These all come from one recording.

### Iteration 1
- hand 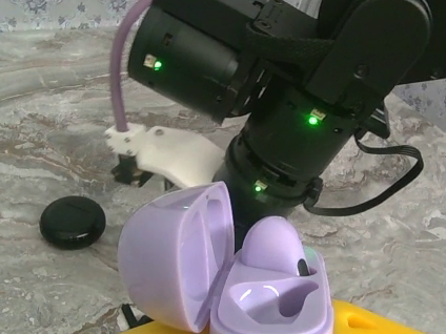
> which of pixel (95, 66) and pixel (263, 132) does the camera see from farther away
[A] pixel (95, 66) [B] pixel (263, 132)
A

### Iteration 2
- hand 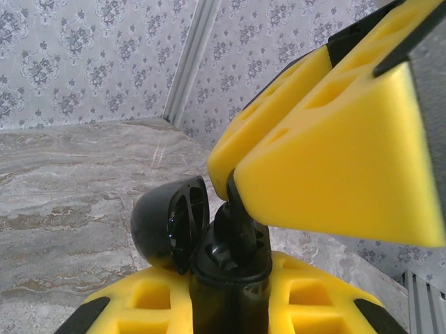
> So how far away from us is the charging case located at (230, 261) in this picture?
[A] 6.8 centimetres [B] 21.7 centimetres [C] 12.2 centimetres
A
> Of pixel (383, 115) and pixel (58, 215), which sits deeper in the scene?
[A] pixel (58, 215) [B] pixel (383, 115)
A
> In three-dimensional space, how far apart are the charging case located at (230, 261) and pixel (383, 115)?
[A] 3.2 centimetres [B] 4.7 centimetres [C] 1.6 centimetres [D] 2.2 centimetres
B
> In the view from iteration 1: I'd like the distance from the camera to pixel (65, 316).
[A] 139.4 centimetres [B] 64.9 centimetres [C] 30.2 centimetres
C
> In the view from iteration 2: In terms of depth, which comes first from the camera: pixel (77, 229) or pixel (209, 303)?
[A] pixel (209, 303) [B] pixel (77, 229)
A
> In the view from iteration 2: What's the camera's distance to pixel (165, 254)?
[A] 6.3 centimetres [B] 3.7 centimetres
A
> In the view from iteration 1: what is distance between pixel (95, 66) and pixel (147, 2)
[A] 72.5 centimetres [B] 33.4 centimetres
B
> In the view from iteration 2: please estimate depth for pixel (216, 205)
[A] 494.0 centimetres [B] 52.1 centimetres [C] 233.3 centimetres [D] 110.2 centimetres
B
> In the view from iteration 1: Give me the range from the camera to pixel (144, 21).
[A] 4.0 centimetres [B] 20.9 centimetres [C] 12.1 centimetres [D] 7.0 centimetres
B
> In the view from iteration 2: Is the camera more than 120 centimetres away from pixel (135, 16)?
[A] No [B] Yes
A
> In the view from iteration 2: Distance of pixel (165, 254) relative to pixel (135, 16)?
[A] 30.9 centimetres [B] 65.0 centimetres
B
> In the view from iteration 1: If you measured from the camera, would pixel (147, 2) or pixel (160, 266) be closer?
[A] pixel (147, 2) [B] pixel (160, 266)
B
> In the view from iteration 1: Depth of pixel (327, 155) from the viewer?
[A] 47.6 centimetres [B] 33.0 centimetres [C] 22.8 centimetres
C
